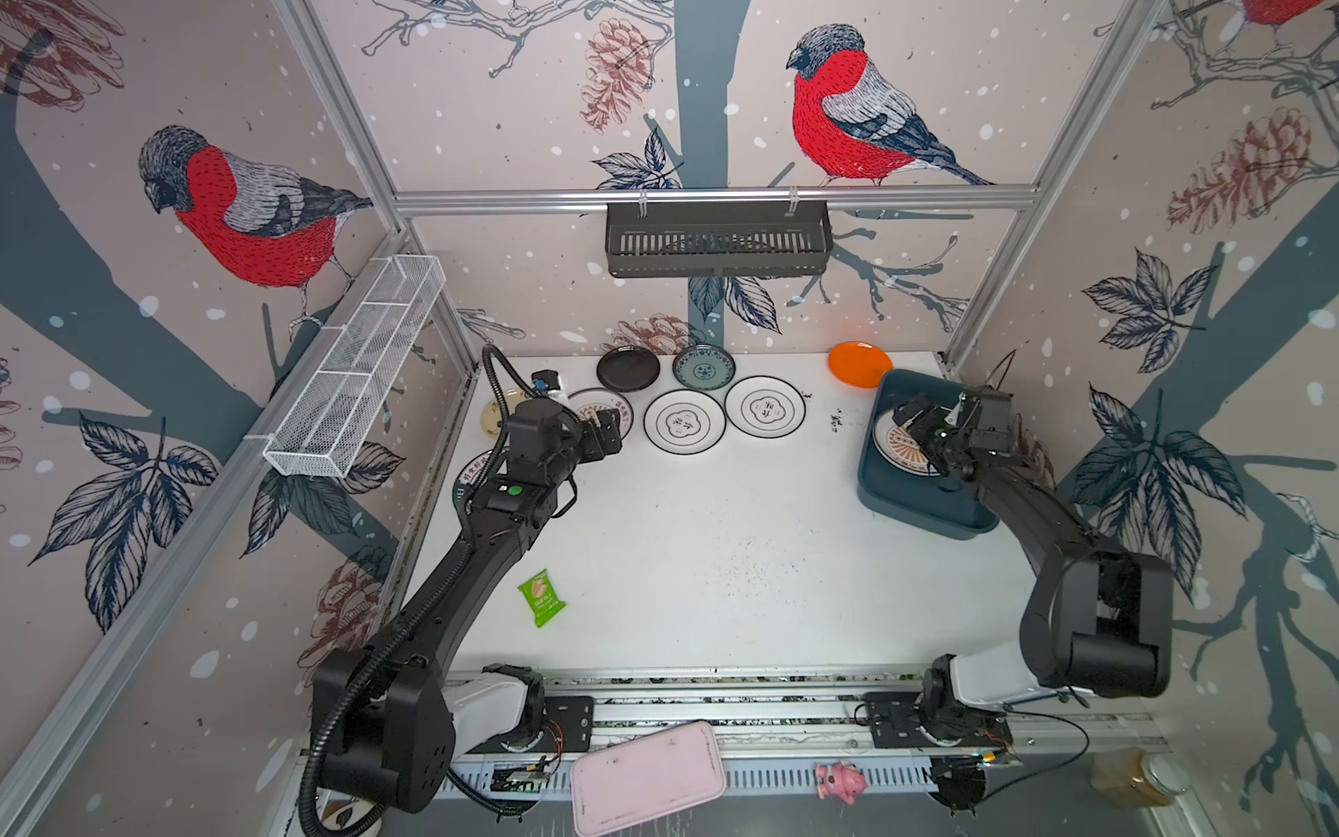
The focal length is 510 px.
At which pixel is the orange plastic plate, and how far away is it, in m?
(860, 365), 1.204 m
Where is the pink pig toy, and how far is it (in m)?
(844, 780), 0.676 m
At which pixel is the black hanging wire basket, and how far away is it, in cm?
(722, 238), 106.3 cm
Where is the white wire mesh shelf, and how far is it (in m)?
(318, 437), 0.703 m
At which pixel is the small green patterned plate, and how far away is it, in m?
(696, 367), 1.202 m
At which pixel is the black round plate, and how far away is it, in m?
(625, 368), 1.222 m
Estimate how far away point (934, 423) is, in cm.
81.8
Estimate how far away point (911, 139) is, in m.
0.892
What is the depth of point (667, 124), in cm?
87.8
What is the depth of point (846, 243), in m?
1.041
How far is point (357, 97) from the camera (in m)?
0.816
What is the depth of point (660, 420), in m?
1.104
